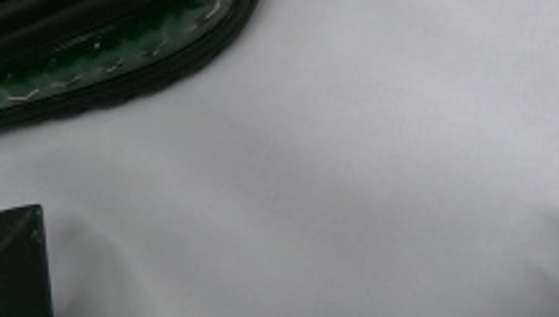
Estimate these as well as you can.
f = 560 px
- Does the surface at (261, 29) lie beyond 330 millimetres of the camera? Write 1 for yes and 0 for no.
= 0
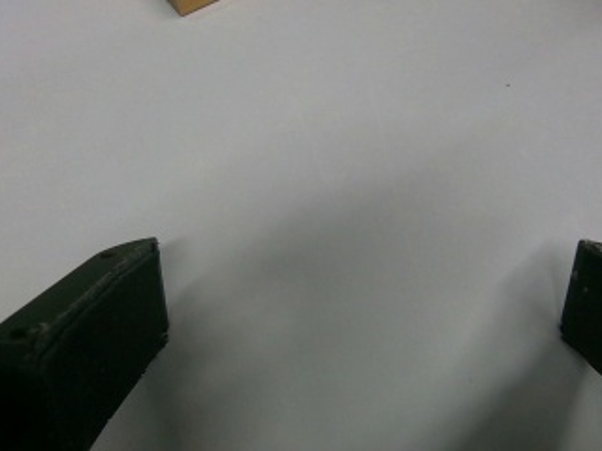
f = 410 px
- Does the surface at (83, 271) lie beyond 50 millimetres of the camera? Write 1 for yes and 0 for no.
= 1
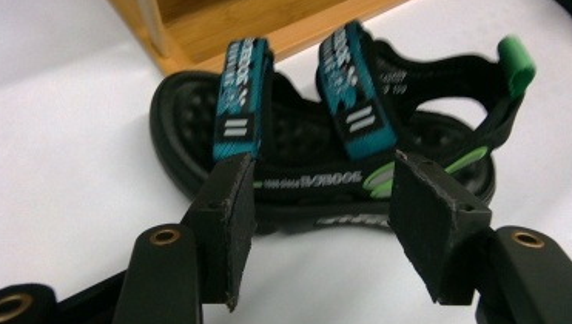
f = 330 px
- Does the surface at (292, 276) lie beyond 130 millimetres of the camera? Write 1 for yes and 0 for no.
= 1
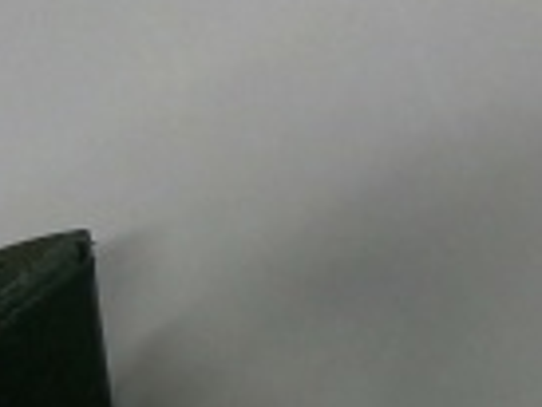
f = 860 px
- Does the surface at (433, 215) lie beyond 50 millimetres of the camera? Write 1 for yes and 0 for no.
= 1
